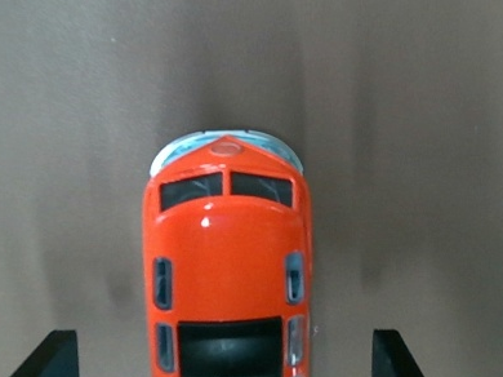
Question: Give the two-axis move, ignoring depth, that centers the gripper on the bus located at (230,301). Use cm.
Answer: right: 0.3cm / up: 2.7cm

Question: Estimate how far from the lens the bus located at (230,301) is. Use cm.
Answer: approximately 12.7cm

